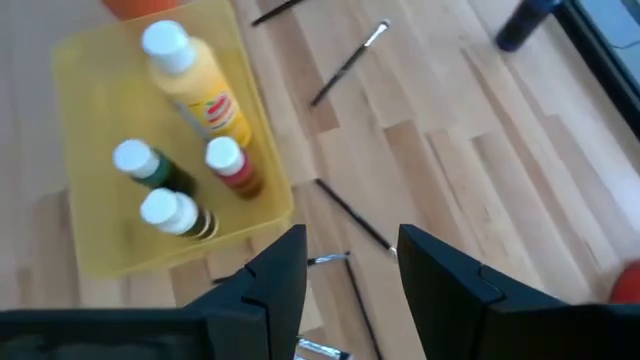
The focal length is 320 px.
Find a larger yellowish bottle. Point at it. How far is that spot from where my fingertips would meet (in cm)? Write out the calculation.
Where the fingertips would meet: at (358, 235), depth ≈ 10.9 cm
Larger yellowish bottle: at (187, 75), depth ≈ 23.4 cm
Forward = object depth − fingertip depth = 23.4 − 10.9 = 12.5 cm
Right of the fingertips ≈ -11.2 cm
Down from the fingertips ≈ -9.5 cm
Straight-line distance = √(forward² + right² + down²) = √(12.5² + (-11.2)² + (-9.5)²) = 19.3 cm
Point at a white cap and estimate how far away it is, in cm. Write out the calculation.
Location: (167, 46)
Edges: (153, 59), (186, 32)
Size in pixels = √((186 − 153)² + (59 − 32)²) = 43 px
True size ≈ 2.9 cm
Distance from the camera = focal length × true size ÷ size in pixels = 320 × 2.9 ÷ 43 = 21.6 cm
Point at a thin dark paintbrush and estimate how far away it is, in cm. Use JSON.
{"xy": [385, 24], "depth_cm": 42.2}
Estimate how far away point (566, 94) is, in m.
0.395
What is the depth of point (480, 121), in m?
0.384
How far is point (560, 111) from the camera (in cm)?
38.8
